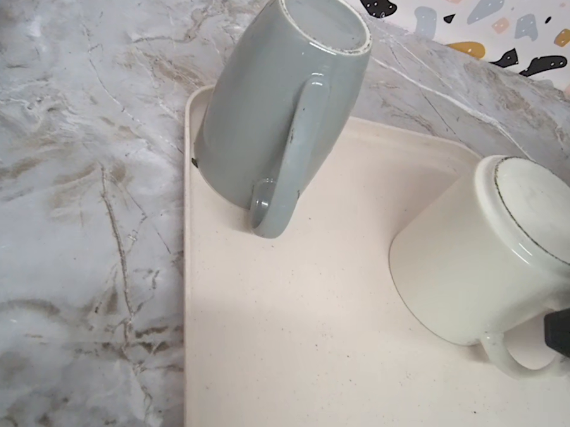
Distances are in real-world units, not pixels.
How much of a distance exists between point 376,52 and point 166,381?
0.373 m

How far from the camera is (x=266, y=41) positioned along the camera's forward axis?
210 millimetres

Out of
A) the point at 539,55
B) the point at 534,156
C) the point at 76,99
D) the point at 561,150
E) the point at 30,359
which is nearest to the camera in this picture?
the point at 30,359

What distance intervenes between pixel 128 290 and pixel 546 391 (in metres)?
0.268

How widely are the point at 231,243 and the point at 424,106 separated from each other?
0.270m

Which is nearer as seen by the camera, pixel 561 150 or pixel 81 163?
pixel 81 163

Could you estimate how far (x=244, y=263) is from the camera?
24.3 cm

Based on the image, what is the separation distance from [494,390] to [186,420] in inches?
7.64

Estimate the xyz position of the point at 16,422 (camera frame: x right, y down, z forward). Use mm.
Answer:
(-110, 80, 156)

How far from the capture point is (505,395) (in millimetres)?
274

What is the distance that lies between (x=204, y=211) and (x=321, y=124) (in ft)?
0.274

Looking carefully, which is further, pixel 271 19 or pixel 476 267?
pixel 476 267

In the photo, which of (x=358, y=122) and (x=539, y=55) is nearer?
(x=358, y=122)

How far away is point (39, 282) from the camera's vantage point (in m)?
0.190

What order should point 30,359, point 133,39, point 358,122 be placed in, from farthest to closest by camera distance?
point 358,122 → point 133,39 → point 30,359

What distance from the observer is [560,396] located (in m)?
0.293

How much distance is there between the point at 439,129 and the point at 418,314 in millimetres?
204

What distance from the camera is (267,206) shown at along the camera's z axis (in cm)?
23.9

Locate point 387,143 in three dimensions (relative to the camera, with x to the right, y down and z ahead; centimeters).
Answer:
(8.0, -5.2, 36.7)

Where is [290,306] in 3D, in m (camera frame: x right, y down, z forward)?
(0.001, 0.050, 0.241)

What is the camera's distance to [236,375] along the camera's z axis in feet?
0.674

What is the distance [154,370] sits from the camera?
0.627 ft

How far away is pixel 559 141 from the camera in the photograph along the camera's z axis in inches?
19.89
